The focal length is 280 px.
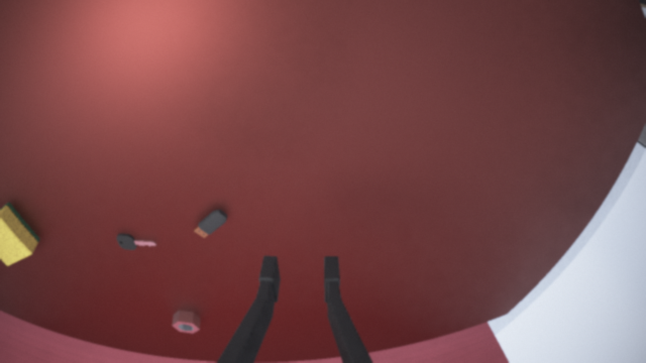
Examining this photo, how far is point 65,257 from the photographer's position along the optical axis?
0.251 m

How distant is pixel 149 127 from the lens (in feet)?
0.642

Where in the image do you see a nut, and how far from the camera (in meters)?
(186, 319), 0.343 meters

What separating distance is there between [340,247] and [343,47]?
22.4cm

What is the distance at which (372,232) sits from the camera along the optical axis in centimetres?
32.1

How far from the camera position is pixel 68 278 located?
0.900 feet

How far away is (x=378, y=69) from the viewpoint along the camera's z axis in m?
0.209

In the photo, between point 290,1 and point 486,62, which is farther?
point 486,62

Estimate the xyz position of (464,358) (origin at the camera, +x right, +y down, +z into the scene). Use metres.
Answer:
(0.486, 0.607, 0.727)

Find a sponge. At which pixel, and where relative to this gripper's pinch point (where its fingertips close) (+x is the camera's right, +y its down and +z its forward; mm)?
(20,235), offset (-367, 20, 45)

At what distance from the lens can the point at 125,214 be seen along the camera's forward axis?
0.237m

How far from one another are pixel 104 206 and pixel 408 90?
32.0 cm

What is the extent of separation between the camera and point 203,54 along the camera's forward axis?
175 millimetres

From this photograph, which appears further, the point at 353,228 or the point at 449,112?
the point at 353,228

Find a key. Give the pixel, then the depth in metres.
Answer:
[131, 242], 0.255 metres

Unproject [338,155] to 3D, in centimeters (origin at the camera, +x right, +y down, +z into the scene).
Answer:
(1.4, -2.3, 25.0)

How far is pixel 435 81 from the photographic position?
22.3 centimetres

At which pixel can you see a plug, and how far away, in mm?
(211,223), 255 mm

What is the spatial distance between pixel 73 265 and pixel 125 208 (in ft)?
0.573

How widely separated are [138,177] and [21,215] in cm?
21.9

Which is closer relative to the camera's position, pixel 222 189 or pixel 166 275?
pixel 222 189
